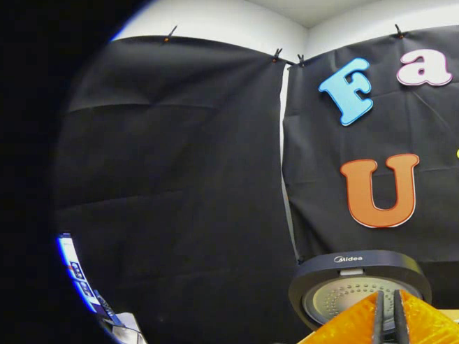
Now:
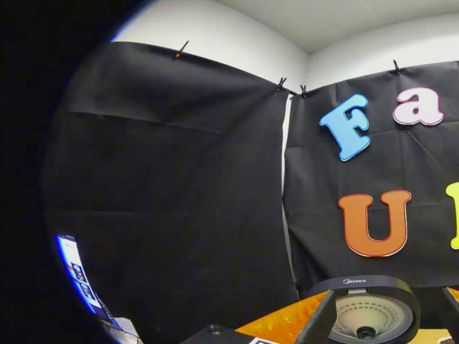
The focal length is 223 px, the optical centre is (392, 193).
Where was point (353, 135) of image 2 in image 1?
[355, 98]
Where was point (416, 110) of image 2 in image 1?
[421, 70]
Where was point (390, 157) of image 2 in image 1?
[395, 119]
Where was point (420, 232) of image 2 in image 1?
[430, 199]
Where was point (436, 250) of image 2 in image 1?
[448, 220]
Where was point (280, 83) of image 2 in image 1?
[276, 54]
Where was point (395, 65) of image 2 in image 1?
[397, 29]
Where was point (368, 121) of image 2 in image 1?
[370, 83]
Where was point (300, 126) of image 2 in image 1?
[298, 94]
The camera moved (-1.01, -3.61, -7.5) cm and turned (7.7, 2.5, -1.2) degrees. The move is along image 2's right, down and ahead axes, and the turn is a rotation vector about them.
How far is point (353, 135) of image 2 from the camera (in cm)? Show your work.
Match in image 1: (355, 98)
Lens distortion: too large to triangulate
Estimated depth ≈ 104.6 cm
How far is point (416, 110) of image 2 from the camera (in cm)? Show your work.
Match in image 1: (421, 70)
Lens distortion: too large to triangulate
Estimated depth ≈ 98.5 cm
